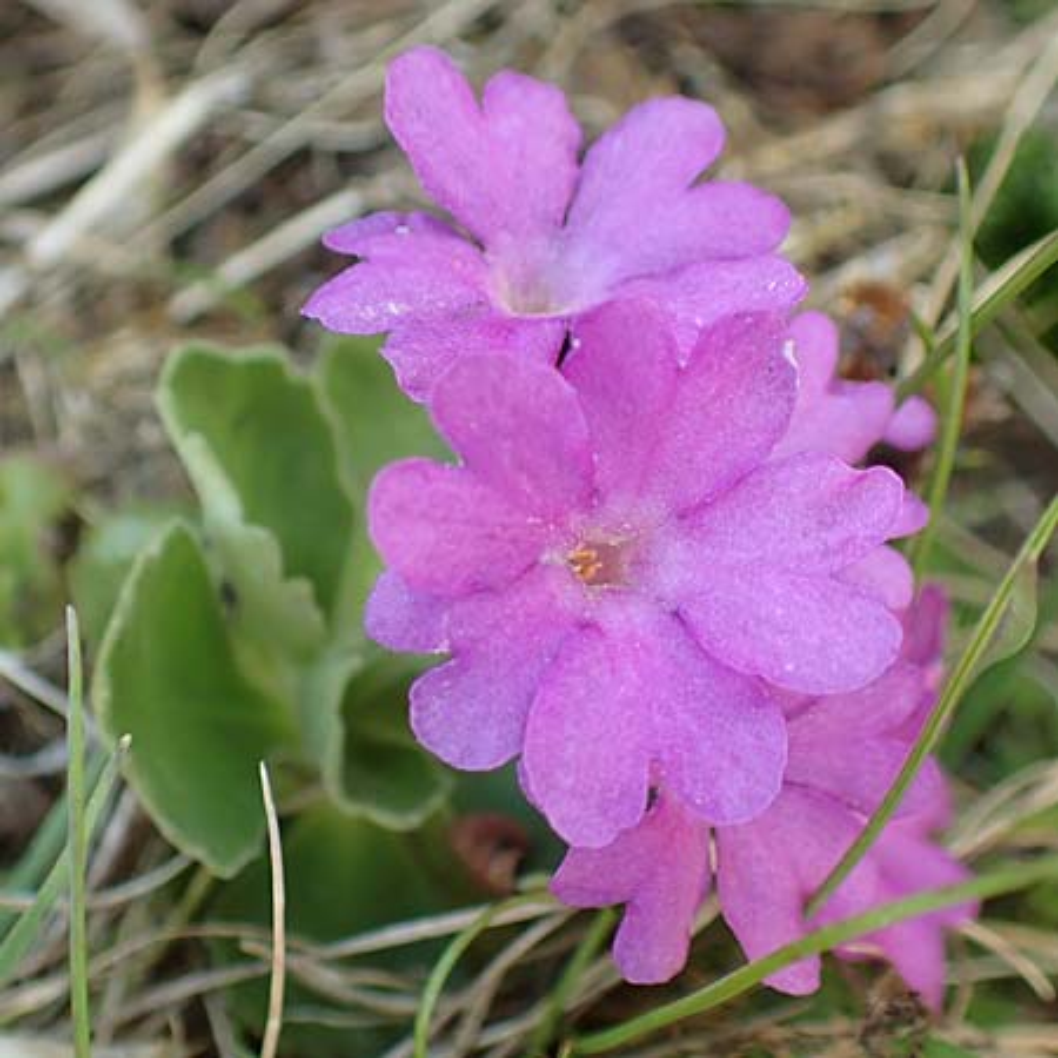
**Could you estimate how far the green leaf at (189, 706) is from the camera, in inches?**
about 6.2 in

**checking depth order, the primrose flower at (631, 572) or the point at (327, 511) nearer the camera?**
the primrose flower at (631, 572)

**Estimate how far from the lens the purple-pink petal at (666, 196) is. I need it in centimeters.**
about 13.5 cm

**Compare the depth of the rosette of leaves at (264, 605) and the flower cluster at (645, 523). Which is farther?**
the rosette of leaves

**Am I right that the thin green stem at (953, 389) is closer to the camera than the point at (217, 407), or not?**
yes

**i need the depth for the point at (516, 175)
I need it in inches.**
about 5.3 in

